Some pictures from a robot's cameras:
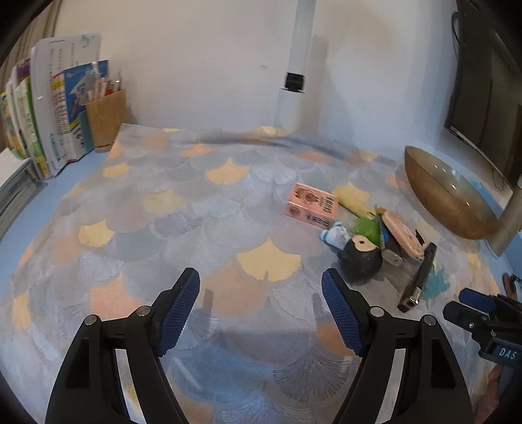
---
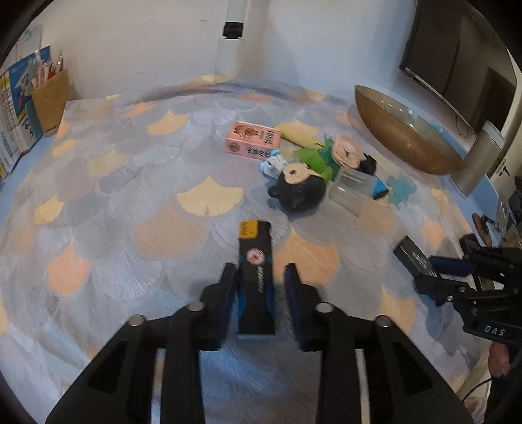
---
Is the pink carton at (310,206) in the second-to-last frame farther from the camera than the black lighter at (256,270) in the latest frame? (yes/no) yes
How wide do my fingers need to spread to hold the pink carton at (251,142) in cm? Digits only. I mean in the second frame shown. 5.5
